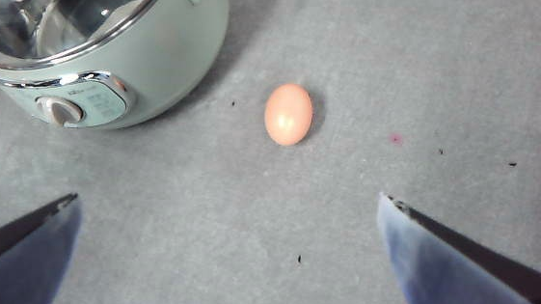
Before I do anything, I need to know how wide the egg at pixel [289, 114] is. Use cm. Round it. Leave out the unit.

4

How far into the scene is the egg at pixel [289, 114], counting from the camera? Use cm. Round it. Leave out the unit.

38

